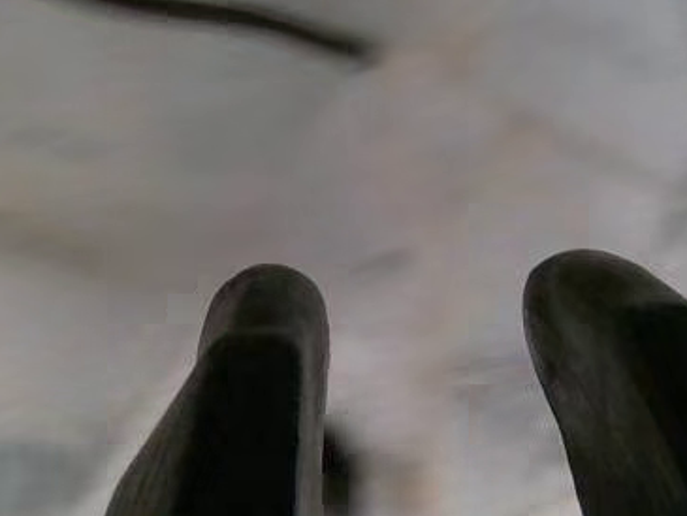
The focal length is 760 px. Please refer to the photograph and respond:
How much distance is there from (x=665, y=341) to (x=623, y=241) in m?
0.61

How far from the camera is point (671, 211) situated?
0.66 m

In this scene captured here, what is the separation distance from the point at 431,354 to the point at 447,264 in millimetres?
77

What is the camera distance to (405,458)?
0.61 m

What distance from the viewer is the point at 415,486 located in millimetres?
610

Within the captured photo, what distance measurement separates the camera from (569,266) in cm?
9.5

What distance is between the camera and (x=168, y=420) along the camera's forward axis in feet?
0.22

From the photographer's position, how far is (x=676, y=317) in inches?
2.94

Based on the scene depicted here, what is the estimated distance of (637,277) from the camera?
8.6 cm

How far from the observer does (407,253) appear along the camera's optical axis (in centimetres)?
64.3

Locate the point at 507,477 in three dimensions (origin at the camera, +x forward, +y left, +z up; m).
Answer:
(0.608, -0.133, -0.178)

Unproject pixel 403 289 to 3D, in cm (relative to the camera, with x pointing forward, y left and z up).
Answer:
(63.5, -5.1, -2.6)

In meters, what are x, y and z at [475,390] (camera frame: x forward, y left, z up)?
(0.618, -0.108, -0.109)

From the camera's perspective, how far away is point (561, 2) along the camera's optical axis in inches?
31.54
